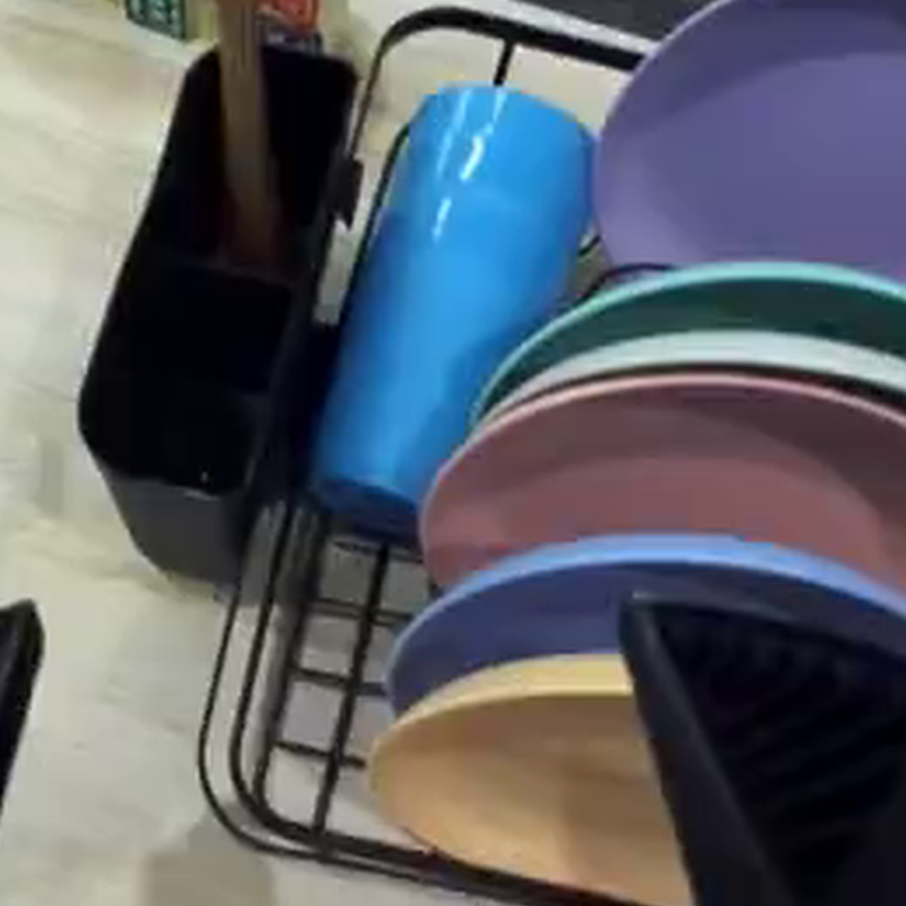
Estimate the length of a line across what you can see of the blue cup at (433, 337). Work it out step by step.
Actual span ≈ 15.9 cm
Opposite edges: (358, 526), (529, 101)
Span in pixels = √((529 − 358)² + (526 − 101)²) = 458 px
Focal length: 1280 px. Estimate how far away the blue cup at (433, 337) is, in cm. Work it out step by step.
Depth = focal length × actual span ÷ span in pixels = 1280 × 15.9 ÷ 458 = 44.4 cm
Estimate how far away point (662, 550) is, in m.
0.320
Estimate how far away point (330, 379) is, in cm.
45.1
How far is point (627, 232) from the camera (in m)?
0.474
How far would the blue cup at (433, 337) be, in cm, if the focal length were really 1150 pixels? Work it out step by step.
Depth = focal length × actual span ÷ span in pixels = 1150 × 15.9 ÷ 458 = 39.9 cm
